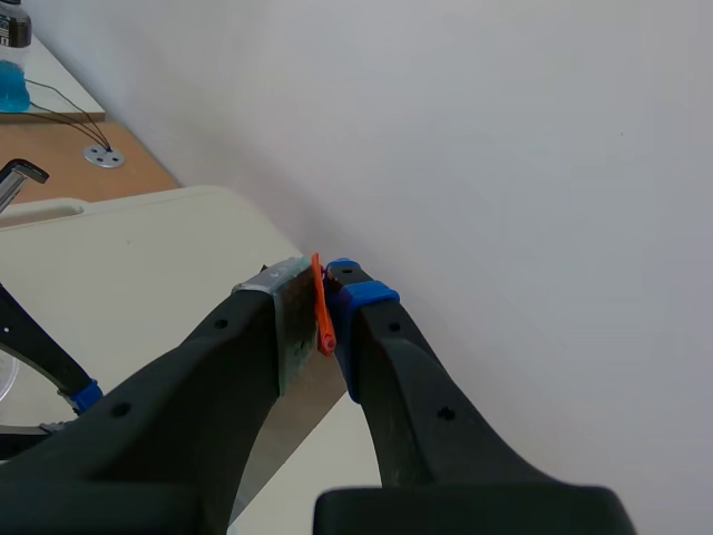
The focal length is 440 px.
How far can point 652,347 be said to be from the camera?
542 mm

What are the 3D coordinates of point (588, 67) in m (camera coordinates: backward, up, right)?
(-0.492, 0.226, 0.257)

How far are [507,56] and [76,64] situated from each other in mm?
1031

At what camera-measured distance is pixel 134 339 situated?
0.414 metres

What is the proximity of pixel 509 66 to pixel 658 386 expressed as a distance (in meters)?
0.447

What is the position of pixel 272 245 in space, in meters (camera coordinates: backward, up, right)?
(-0.606, 0.027, -0.126)

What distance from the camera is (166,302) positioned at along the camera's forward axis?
1.510ft

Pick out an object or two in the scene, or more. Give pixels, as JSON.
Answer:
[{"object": "orange handle", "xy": [325, 319]}]

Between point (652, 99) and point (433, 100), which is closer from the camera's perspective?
point (652, 99)

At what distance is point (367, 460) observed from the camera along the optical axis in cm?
43.9

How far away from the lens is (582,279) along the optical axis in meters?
0.562

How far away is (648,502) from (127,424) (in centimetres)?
75.8

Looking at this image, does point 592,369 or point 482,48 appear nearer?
point 482,48

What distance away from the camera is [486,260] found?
624 millimetres

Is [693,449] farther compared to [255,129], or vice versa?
[255,129]

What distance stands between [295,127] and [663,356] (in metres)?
0.632

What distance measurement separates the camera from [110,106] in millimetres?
1011

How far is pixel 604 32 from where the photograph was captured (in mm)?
475
